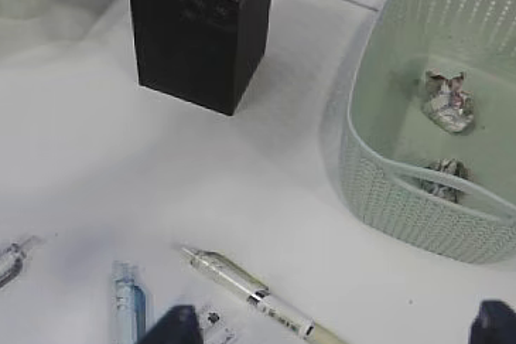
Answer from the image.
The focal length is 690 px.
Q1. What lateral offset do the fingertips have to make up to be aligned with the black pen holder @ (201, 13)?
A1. left 7.4 centimetres

